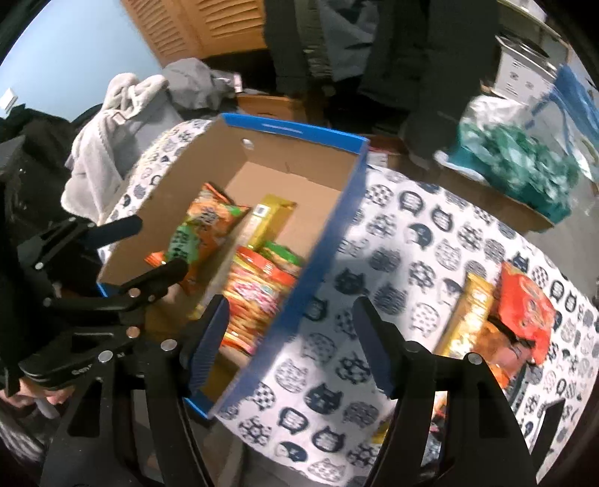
Q1. closer to camera: the surface at [425, 224] or the surface at [233, 202]?
A1. the surface at [425, 224]

Q2. Find the real distance, not the image one, between the surface at [437, 196] and the surface at [356, 351].
A2. 22.6 cm

Q3. How far is the surface at [373, 79] from the surface at [425, 224]?
A3. 38.6 cm

